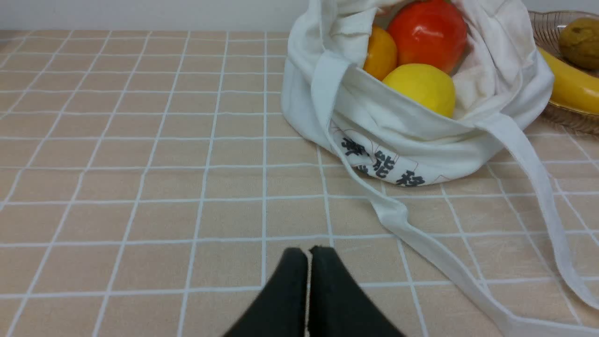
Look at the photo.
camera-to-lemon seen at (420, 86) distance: 0.329 metres
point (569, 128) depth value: 0.402 metres
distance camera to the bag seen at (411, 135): 0.299 metres
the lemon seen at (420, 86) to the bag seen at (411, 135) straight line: 0.053 metres
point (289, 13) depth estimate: 0.534 metres
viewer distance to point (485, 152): 0.305 metres
